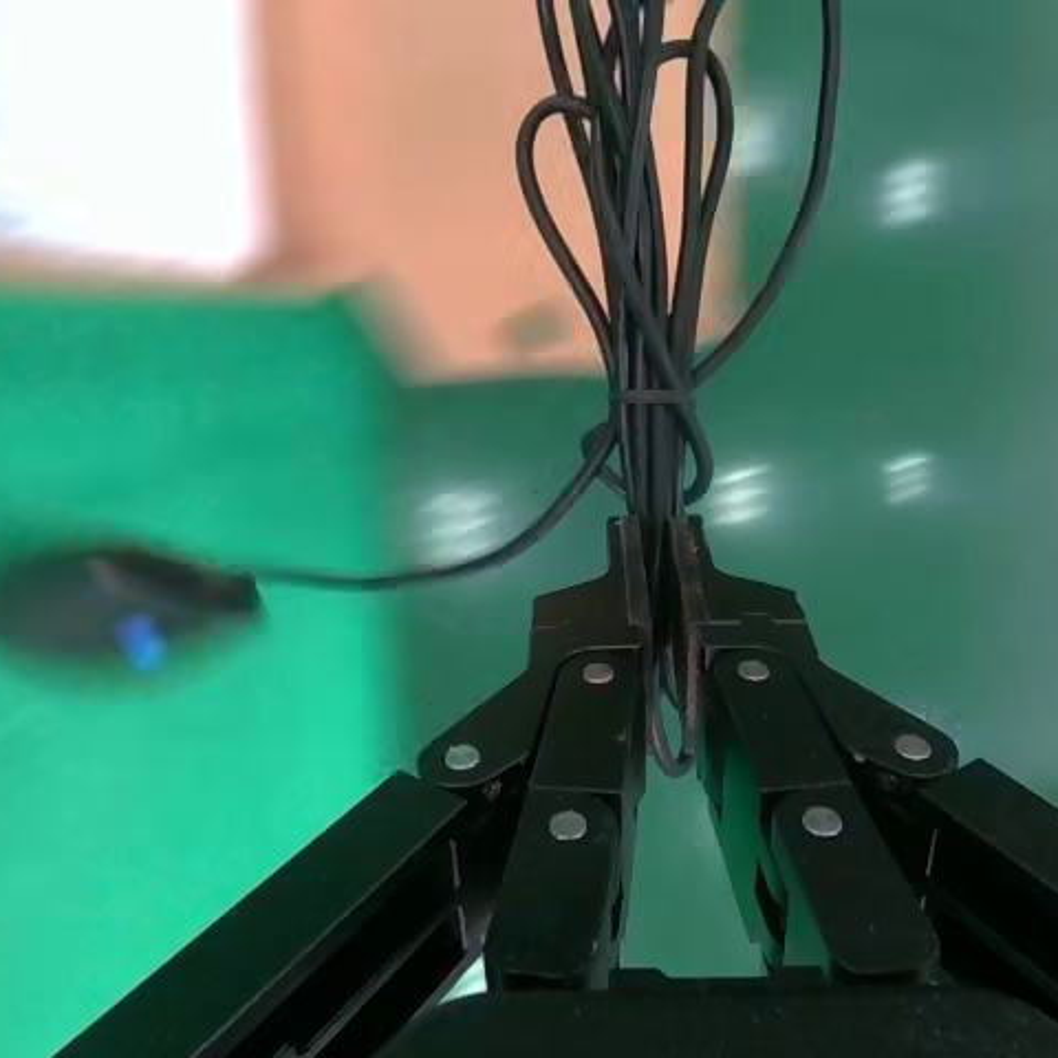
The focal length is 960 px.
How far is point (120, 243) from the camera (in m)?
0.38
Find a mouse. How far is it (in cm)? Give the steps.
Pixel: (106, 605)
Edges: (110, 663), (121, 545)
Size in pixels = sqrt((121 - 110)^2 + (663 - 545)^2) = 119 px
Real size: about 4.9 cm
Depth = focal length * real size / size in pixels = 960 * 4.9 / 119 = 39.5 cm
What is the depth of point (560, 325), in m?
0.55
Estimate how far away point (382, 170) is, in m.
0.46
